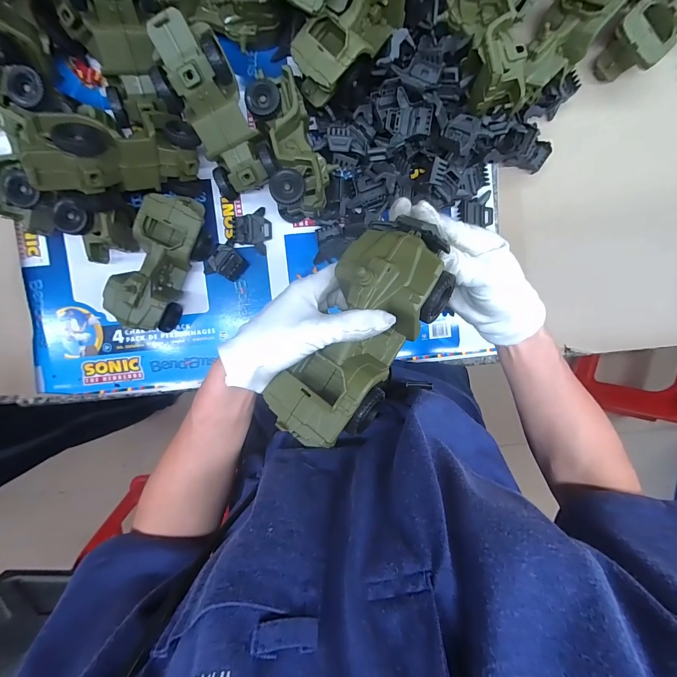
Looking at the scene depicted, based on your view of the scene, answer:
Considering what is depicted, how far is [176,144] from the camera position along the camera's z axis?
1.366ft

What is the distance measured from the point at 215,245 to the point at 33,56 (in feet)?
0.964

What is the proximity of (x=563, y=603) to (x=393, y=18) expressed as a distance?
1.827 feet

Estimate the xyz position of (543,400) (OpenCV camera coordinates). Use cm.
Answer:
(20.1, 6.1, 32.7)

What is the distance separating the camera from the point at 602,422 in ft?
1.046

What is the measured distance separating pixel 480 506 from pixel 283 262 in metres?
0.415

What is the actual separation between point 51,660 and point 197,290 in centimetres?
40.1

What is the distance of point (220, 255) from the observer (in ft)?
1.585

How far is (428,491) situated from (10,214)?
59.3 centimetres

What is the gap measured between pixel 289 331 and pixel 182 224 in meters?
0.287

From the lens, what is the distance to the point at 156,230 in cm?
44.8

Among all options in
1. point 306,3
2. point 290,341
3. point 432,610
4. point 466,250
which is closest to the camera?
point 432,610

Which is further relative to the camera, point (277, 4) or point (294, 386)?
point (277, 4)

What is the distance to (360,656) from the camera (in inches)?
5.57

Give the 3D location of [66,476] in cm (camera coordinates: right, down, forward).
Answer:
(-126.1, 64.1, 154.7)

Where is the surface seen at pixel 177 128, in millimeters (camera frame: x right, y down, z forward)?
(-198, -258, 411)

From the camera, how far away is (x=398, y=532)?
18.9cm

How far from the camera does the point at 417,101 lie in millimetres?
425

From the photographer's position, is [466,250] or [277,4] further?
[277,4]

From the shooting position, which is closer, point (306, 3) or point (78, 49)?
point (306, 3)

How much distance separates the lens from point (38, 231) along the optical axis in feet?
1.494

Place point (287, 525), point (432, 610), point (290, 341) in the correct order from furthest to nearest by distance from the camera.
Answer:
point (290, 341), point (287, 525), point (432, 610)

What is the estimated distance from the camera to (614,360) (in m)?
1.210
